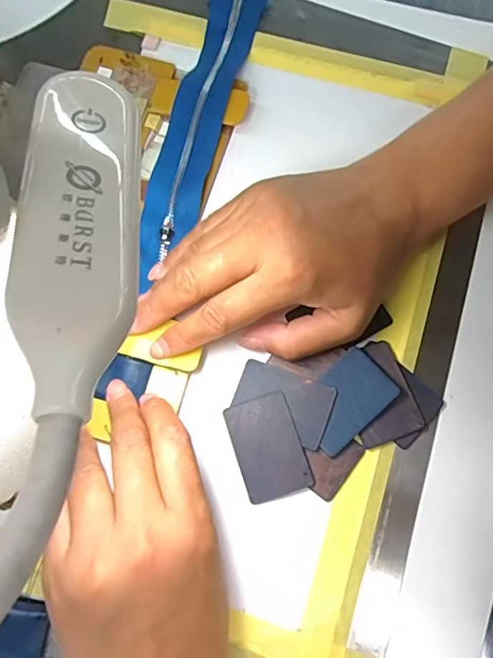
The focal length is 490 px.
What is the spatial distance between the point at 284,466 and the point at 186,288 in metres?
0.106

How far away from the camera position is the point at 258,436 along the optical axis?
0.861 ft

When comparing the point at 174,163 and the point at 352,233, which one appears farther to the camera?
the point at 174,163

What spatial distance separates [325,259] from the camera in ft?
0.759

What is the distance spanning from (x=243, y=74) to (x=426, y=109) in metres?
0.120

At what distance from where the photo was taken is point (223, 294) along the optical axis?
0.783 feet

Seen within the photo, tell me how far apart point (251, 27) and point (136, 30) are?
78 millimetres

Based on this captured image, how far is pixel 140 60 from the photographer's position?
32.3 centimetres

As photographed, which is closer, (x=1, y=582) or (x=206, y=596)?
(x=1, y=582)

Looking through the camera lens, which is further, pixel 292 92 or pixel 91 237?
pixel 292 92

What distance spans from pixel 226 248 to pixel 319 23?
0.669ft

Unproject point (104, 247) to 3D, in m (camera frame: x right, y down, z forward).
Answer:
(-0.034, -0.020, 0.120)

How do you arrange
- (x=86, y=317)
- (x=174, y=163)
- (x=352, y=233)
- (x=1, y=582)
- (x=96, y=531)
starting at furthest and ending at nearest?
(x=174, y=163), (x=352, y=233), (x=96, y=531), (x=86, y=317), (x=1, y=582)

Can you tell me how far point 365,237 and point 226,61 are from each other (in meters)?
0.168

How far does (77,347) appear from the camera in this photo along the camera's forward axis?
0.106m

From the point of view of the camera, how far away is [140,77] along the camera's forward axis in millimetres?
318

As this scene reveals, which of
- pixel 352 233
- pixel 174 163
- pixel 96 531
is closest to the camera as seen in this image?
pixel 96 531

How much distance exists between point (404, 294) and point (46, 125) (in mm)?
215

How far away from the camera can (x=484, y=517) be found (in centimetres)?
24.9

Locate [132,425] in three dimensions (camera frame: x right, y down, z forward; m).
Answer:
(-0.053, 0.045, 0.231)

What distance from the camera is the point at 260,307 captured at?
0.767ft

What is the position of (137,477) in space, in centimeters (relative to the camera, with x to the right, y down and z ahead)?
(-4.6, 6.3, 21.0)

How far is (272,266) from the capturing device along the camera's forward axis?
230 millimetres
